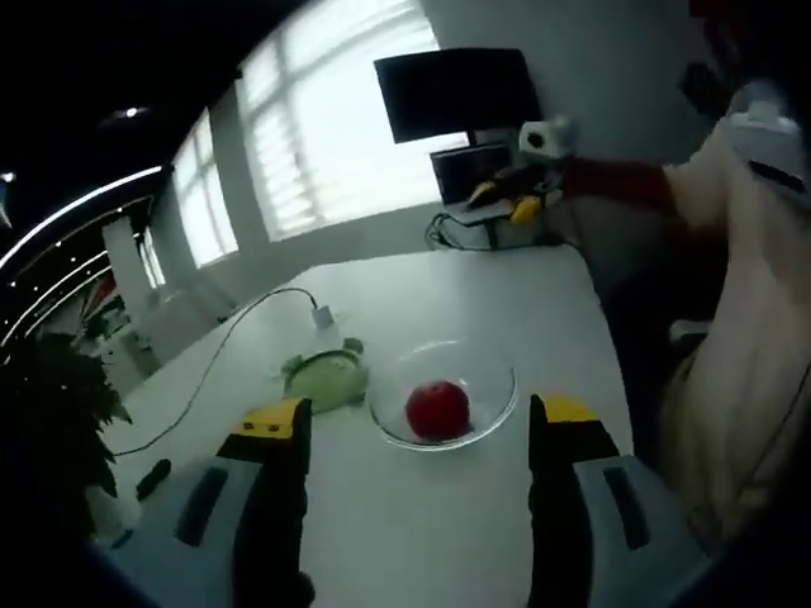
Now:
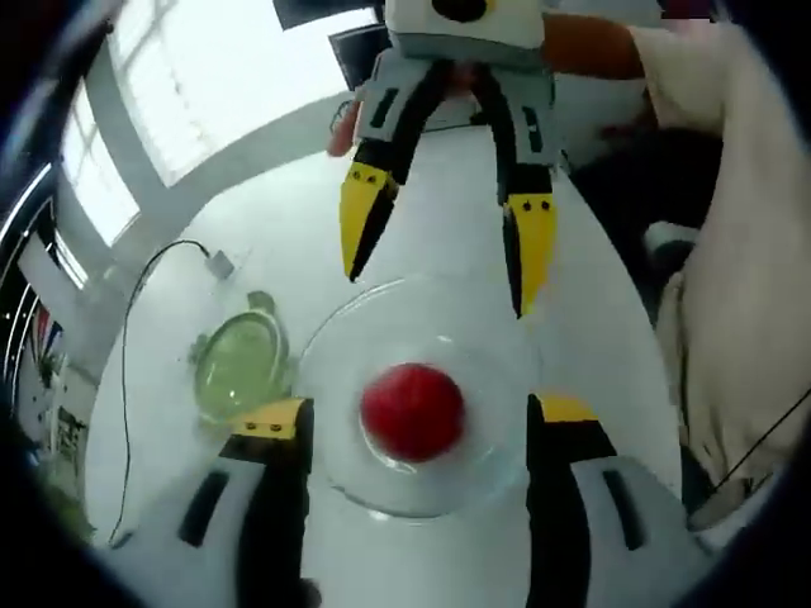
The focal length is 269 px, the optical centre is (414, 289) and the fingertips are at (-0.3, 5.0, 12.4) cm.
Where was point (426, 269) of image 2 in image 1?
[477, 338]
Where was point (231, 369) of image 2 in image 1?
[319, 381]
